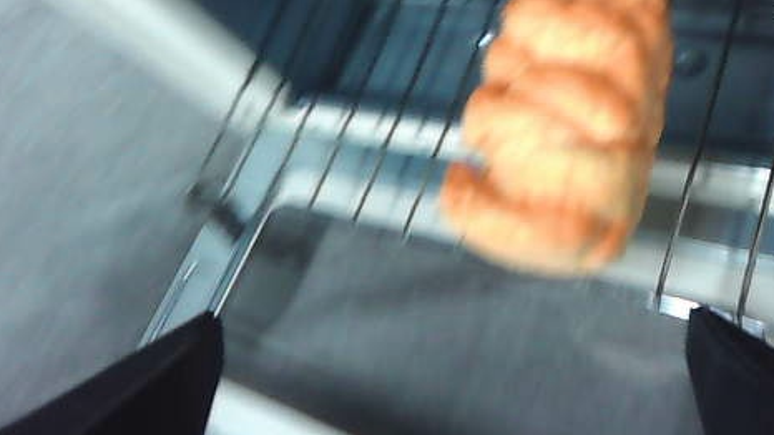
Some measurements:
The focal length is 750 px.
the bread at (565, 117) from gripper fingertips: 10 centimeters
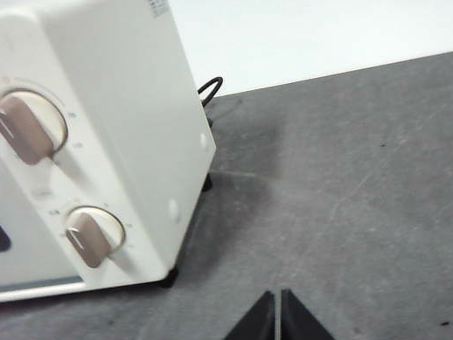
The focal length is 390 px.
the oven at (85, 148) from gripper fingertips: 16 centimeters
